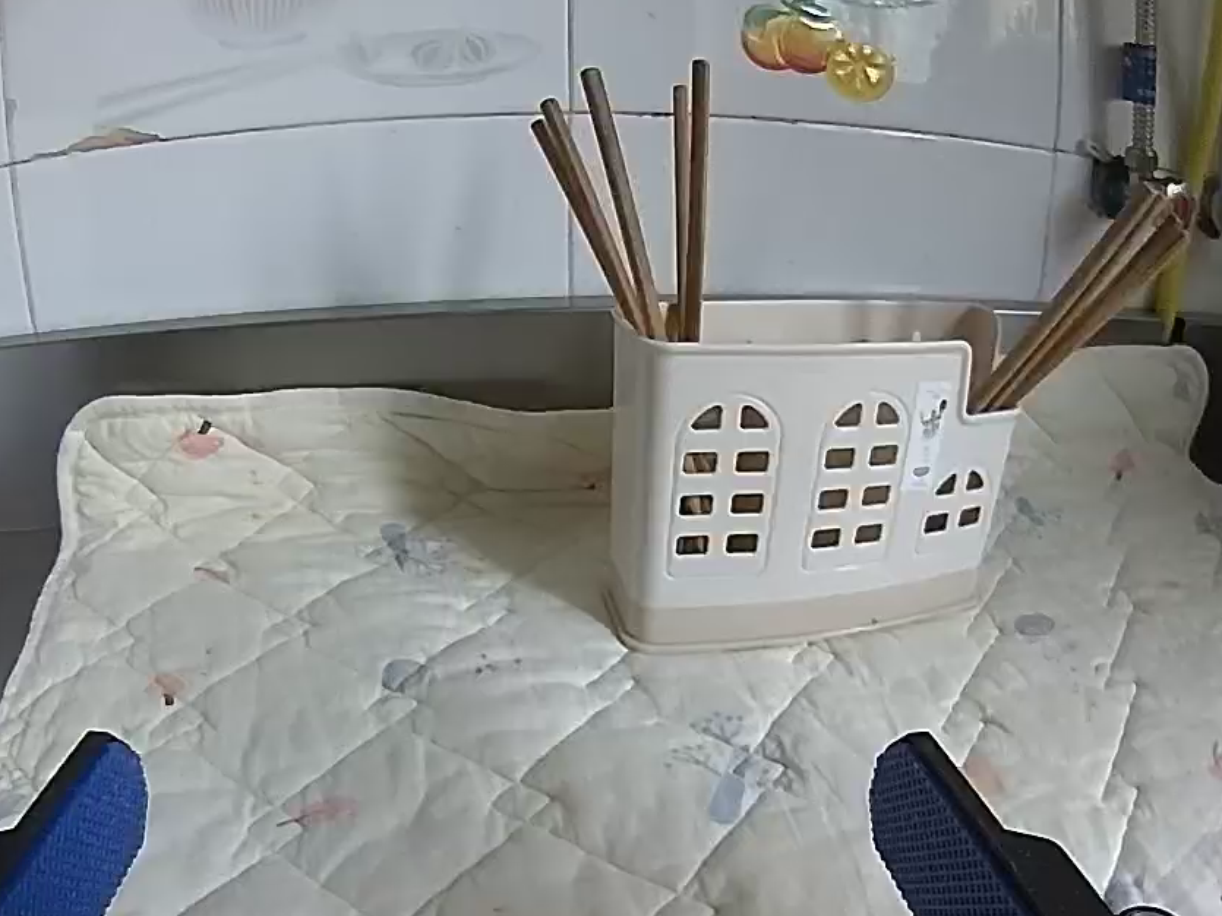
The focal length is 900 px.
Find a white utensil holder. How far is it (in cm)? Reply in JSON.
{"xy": [804, 473], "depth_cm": 36.5}
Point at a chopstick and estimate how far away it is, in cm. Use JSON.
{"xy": [625, 189], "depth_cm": 33.7}
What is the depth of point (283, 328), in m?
0.494
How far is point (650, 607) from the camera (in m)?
0.392
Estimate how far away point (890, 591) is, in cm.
40.0
